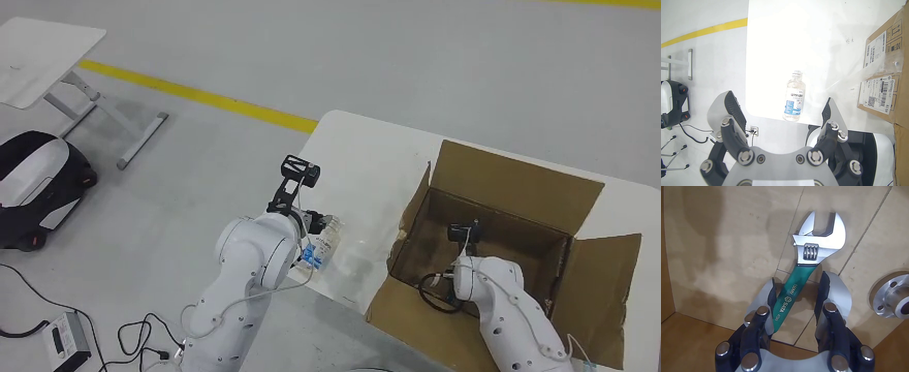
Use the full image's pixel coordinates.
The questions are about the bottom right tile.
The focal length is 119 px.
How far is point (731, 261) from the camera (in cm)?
11.3
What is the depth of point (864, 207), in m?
0.086
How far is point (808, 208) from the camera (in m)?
0.089
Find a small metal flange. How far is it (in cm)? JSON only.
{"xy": [898, 298], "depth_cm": 10.5}
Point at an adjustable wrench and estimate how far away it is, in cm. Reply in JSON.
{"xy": [803, 264], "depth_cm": 10.6}
